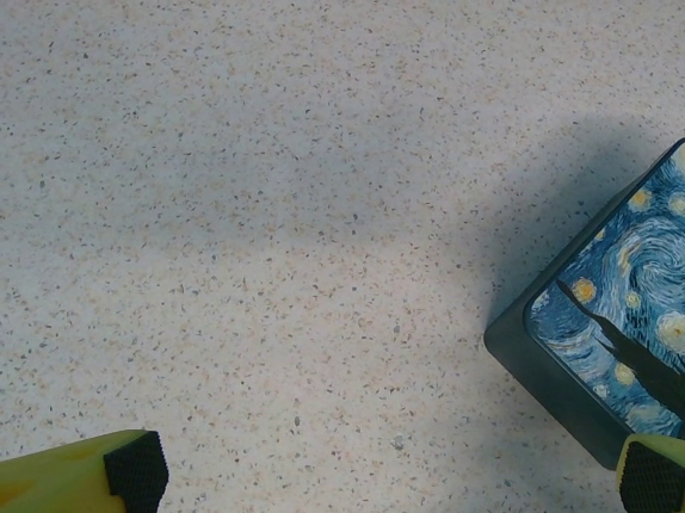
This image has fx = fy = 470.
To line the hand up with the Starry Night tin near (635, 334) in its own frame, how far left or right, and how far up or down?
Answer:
right 130 millimeters; down 61 millimeters
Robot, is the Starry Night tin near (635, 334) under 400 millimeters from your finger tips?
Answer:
yes
